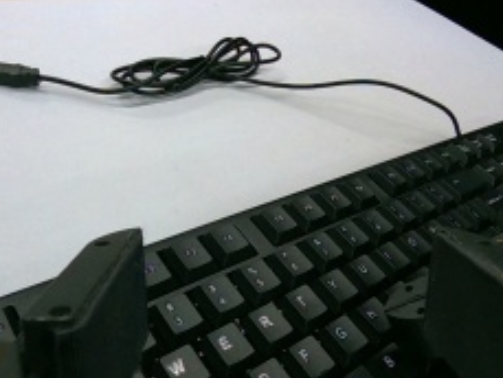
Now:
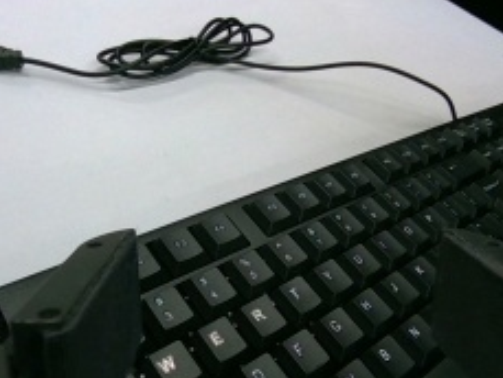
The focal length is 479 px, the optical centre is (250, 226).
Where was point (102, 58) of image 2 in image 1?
[115, 75]
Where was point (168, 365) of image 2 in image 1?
[177, 368]
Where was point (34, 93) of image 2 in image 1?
[49, 109]
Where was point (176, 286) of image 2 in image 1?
[186, 293]
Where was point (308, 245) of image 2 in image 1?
[314, 254]
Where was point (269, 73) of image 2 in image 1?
[276, 91]
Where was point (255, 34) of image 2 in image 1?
[263, 53]
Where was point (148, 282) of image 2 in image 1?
[158, 288]
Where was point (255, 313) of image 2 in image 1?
[262, 319]
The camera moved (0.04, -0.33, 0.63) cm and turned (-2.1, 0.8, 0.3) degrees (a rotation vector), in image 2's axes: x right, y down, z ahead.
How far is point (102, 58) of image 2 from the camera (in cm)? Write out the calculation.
Match in image 1: (115, 75)
Lens distortion: small
Without the rotation = (115, 75) rotated by (2.1, -0.8, -0.3) degrees = (105, 56)
Parallax in x = 105 - 102 = 3 px, too small to triangulate
Depth: about 28.5 cm
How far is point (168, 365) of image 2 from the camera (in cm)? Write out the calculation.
Match in image 1: (177, 368)
Lens distortion: small
Without the rotation = (177, 368) rotated by (2.1, -0.8, -0.3) degrees = (172, 350)
Parallax in y = 350 - 365 = -15 px
Pixels from centre = 350 - 226 = 124 px
Depth = (focal length * move down - pixels from centre * move ahead) / parallax = (479 * (-0.33) - 124 * 0.63) / (-15) = (-158.07 - 78.12) / (-15) = -236.19 / (-15) = 15.7 cm
